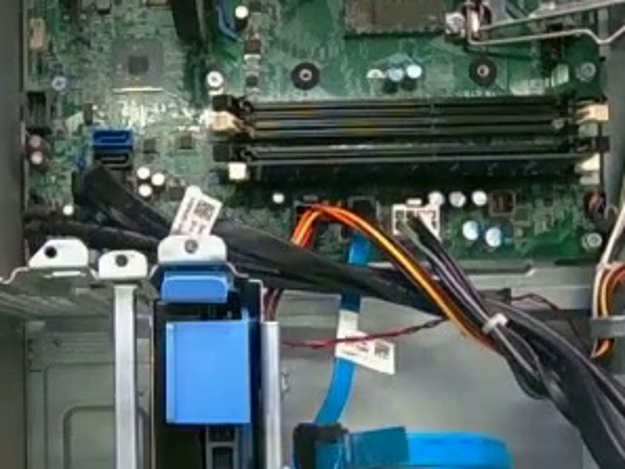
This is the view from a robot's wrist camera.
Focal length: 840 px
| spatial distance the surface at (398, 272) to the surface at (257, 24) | 130 millimeters |
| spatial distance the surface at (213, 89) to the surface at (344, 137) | 59 millimeters |
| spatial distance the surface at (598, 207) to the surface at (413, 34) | 105 millimeters |
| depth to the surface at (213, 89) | 363 millimeters |
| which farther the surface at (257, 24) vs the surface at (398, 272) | The surface at (257, 24) |
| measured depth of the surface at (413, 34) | 374 millimeters |
